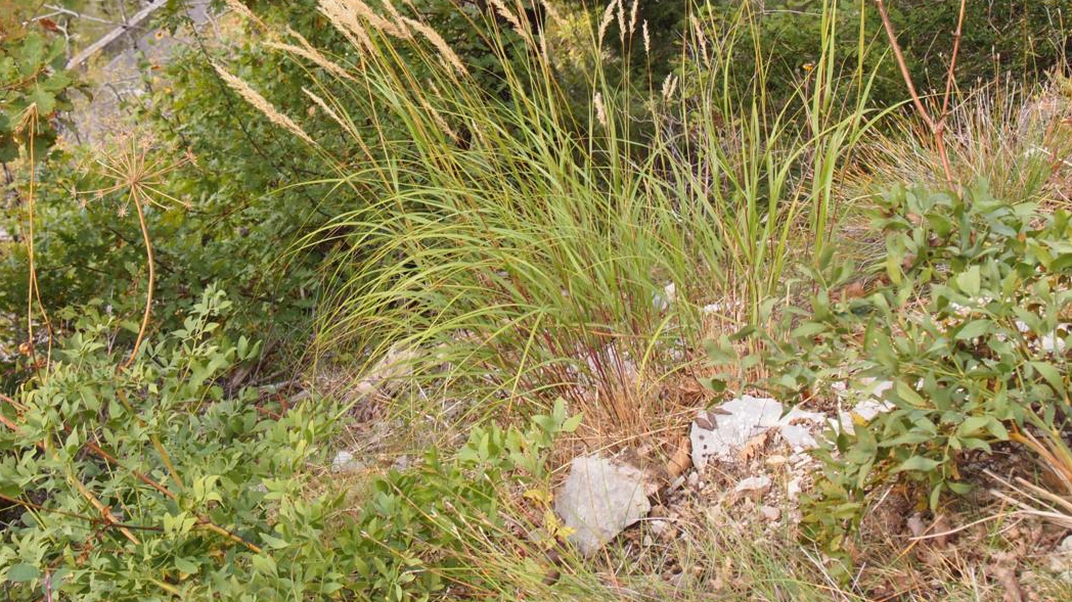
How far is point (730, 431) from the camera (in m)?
2.70
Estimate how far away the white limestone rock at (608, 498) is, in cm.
256.6
